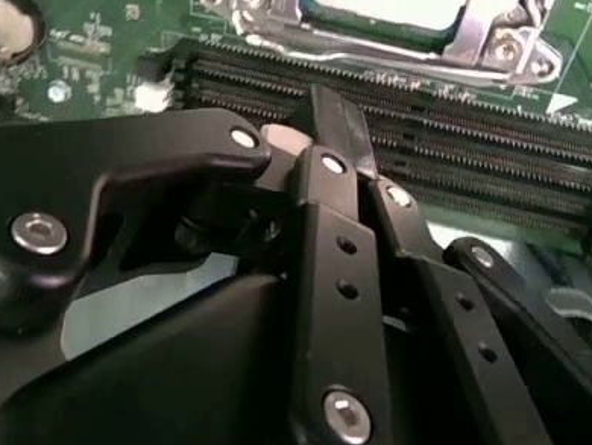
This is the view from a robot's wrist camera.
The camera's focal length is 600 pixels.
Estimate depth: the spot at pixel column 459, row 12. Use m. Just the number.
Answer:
0.154
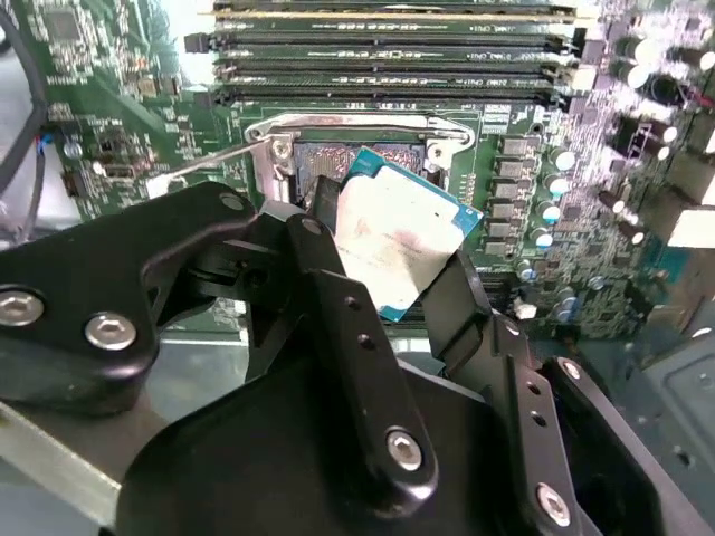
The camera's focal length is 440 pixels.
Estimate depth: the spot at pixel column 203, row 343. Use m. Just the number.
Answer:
0.261
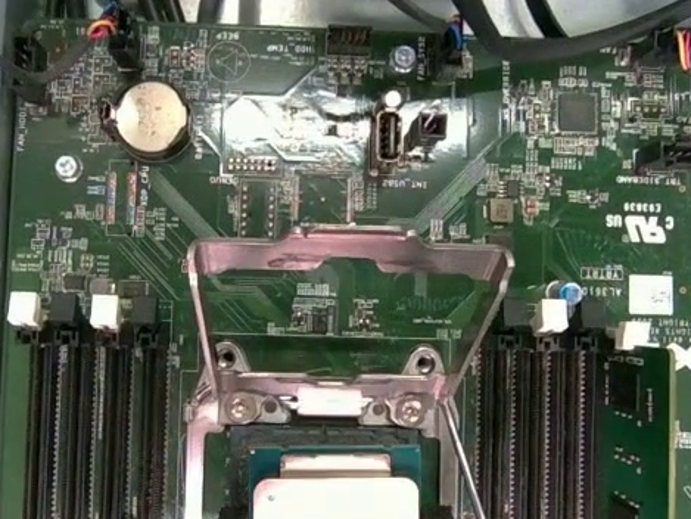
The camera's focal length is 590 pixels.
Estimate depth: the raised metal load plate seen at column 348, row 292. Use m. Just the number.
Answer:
0.167
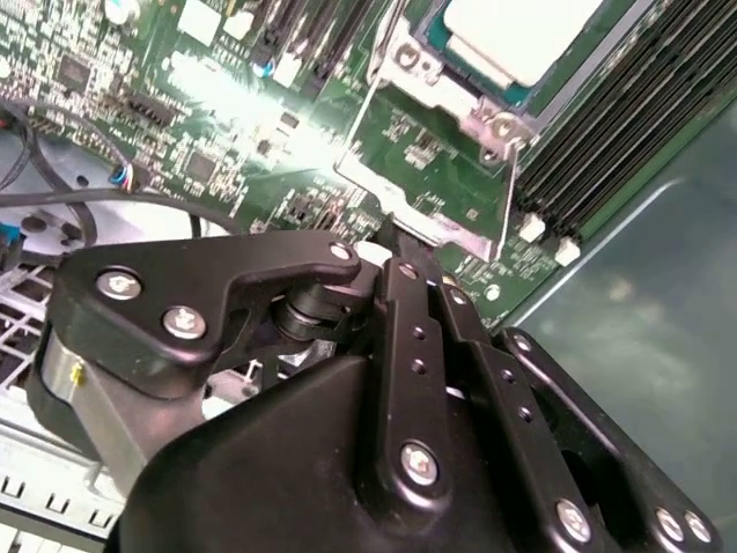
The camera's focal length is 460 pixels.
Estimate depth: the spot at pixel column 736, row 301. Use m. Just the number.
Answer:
0.196
